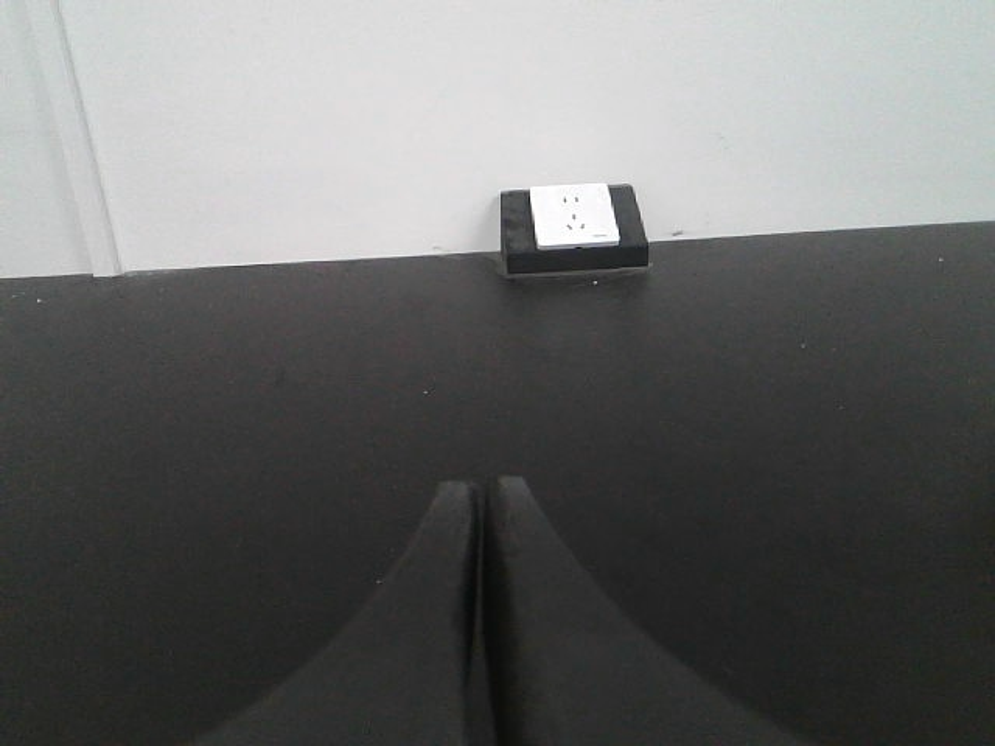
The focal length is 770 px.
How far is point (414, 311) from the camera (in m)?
0.690
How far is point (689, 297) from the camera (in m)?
0.698
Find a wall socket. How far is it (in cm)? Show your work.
Pixel: (571, 213)
Edge pixels: (534, 218), (613, 213)
Span in the image = √((613 − 534)² + (218 − 213)²) = 79 px
Actual span ≈ 8.3 cm
Depth = focal length × actual span / span in the image = 770 × 8.3 / 79 = 80.9 cm
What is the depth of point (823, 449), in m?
0.450
